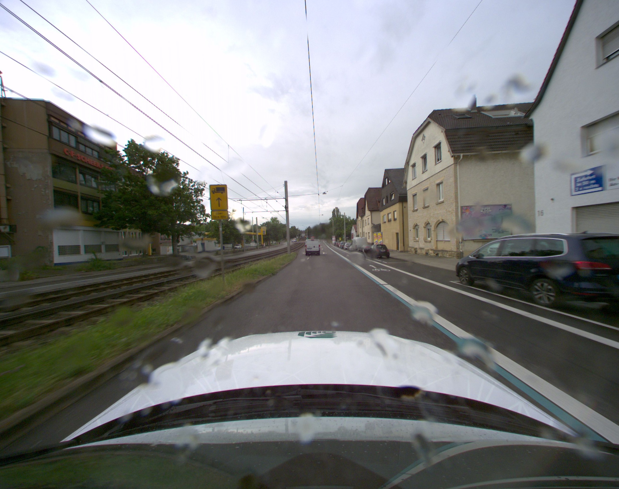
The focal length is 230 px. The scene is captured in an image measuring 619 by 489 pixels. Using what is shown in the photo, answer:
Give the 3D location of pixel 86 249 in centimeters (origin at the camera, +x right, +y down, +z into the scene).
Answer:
(-2604, 73, 2655)

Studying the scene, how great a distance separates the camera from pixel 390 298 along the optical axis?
21.9 ft

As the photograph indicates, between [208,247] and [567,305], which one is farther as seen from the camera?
[208,247]

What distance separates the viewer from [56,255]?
22.6 meters

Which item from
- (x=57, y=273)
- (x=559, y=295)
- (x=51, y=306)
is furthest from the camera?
(x=57, y=273)

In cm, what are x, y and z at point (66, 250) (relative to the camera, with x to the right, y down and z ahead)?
(-2558, 76, 2399)

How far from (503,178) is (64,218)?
4029cm

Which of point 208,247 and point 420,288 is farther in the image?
point 208,247

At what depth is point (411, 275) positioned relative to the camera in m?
10.9

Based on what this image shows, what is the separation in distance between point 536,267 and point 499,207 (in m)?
14.9

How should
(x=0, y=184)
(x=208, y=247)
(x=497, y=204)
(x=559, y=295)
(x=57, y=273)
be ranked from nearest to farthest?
1. (x=559, y=295)
2. (x=497, y=204)
3. (x=57, y=273)
4. (x=0, y=184)
5. (x=208, y=247)

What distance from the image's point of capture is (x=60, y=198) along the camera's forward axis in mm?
23516

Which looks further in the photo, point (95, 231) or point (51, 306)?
point (95, 231)

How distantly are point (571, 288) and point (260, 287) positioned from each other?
26.7 feet

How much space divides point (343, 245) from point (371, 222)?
11.2m

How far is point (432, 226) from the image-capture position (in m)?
21.5

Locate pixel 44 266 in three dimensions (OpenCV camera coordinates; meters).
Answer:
(-23.82, 2.04, 20.49)

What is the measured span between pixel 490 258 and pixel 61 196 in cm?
3545

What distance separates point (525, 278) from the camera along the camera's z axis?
5.93 metres

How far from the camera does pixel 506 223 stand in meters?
17.3

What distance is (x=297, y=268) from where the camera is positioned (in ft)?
49.7

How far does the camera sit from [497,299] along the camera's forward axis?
611 centimetres

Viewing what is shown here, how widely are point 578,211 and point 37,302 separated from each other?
19.2 m
